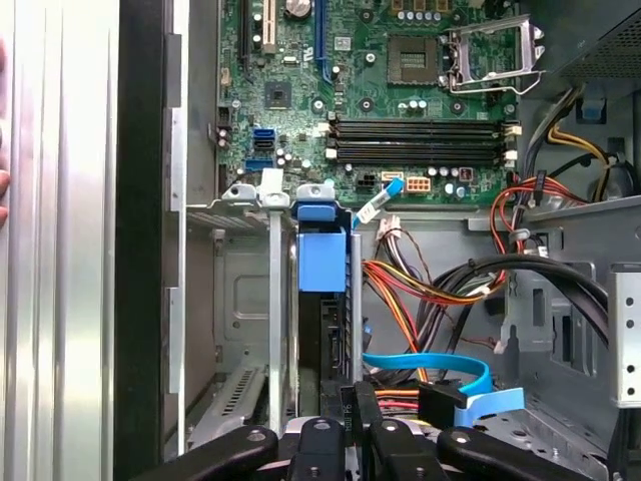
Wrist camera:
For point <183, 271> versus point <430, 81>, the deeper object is point <430, 81>.
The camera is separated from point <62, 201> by 0.34 meters.
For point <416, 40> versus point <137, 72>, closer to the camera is point <137, 72>.
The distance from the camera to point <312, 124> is 0.32 meters.
